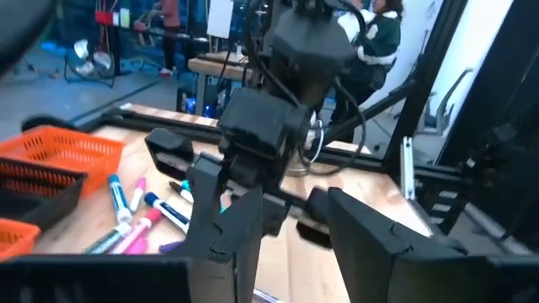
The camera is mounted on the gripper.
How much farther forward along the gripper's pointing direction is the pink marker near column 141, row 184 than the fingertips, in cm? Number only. 31.3
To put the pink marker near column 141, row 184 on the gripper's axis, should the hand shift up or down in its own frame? down
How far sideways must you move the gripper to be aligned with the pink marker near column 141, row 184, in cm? left 23.0
